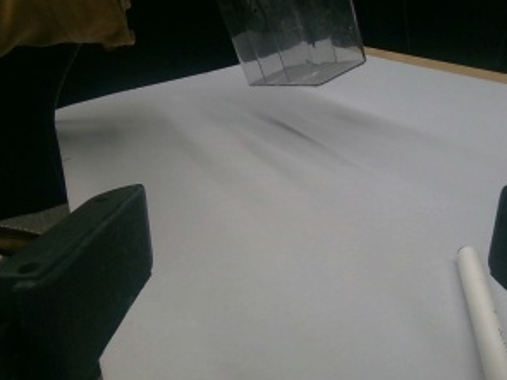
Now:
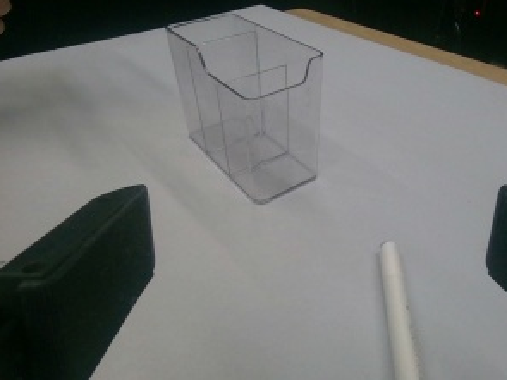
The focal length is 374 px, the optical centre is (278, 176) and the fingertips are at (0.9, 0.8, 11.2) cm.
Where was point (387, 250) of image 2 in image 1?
[465, 255]
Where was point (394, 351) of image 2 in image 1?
[483, 356]
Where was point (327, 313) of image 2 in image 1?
[403, 318]
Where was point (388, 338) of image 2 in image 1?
[475, 342]
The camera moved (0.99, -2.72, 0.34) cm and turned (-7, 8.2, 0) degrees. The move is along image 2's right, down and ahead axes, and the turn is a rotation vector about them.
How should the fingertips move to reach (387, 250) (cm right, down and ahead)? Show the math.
Same point in image 1: (465, 255)
Lens distortion: small
With the camera's turn undone = (465, 255) rotated by (7, -8.2, 0) degrees = (400, 205)
Disparity in y = 205 - 250 = -45 px
Pixels from centre = 205 - 176 = 29 px
Depth = (focal length * move down - pixels from centre * move ahead) / disparity = (374 * (-2.72) - 29 * 0.34) / (-45) = (-1017.28 - 9.86) / (-45) = -1027.14 / (-45) = 22.8 cm
Right of the camera = (x - centre x) * depth / focal length = (387 - 278) * 22.8 / 374 = 6.6 cm
Down from the camera = (y - centre y) * depth / focal length = (250 - 176) * 22.8 / 374 = 4.5 cm
Offset = (right, down, depth) - fingertips = (6.6, 4.5, 22.8) - (0.9, 0.8, 11.2) = (5.7, 3.7, 11.6) cm
Would the fingertips close on that exact spot? no
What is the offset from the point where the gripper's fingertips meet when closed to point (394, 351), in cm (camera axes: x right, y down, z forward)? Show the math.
Same point in image 1: (483, 356)
Lens distortion: small
With the camera's turn undone = (483, 356) rotated by (7, -8.2, 0) degrees = (410, 293)
Disparity in y = 293 - 351 = -58 px
Pixels from centre = 293 - 176 = 117 px
Depth = (focal length * move down - pixels from centre * move ahead) / disparity = (374 * (-2.72) - 117 * 0.34) / (-58) = (-1017.28 - 39.78) / (-58) = -1057.06 / (-58) = 18.2 cm
Right of the camera = (x - centre x) * depth / focal length = (394 - 278) * 18.2 / 374 = 5.6 cm
Down from the camera = (y - centre y) * depth / focal length = (351 - 176) * 18.2 / 374 = 8.5 cm
Offset = (right, down, depth) - fingertips = (5.6, 8.5, 18.2) - (0.9, 0.8, 11.2) = (4.7, 7.7, 7.0) cm
Would the fingertips close on that exact spot? no
